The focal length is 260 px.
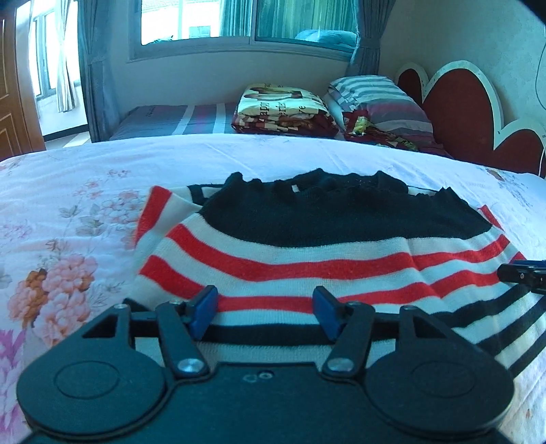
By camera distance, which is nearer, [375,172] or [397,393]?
[397,393]

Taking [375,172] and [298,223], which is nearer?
[298,223]

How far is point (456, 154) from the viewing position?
3.785ft

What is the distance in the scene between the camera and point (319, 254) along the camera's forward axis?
20.2 cm

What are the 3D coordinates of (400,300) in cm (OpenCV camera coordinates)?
(9.6, 5.0, 16.2)

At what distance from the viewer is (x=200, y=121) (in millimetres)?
1303

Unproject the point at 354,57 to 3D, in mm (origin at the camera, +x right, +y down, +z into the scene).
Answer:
(646, -1293, 1485)

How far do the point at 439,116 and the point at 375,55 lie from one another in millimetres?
679

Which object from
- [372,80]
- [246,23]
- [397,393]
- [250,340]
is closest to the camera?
[397,393]

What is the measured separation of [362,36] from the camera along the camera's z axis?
1.334 m

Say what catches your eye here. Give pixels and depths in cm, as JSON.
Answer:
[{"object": "small knitted sweater", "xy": [307, 253], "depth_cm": 20.4}, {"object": "pale floral sheet", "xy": [68, 239], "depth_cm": 21.5}, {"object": "red heart-shaped headboard", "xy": [461, 113], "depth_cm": 106.0}, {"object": "folded patterned blanket", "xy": [283, 109], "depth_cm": 111.2}, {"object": "striped pillow", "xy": [382, 99], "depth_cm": 115.5}]

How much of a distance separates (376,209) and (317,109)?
1023mm

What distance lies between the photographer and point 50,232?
218 mm

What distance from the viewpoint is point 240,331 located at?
14.6cm

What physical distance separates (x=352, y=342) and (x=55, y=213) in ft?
1.147

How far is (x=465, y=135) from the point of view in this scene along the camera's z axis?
106.0cm

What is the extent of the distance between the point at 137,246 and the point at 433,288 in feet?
0.822

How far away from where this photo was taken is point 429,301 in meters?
0.159
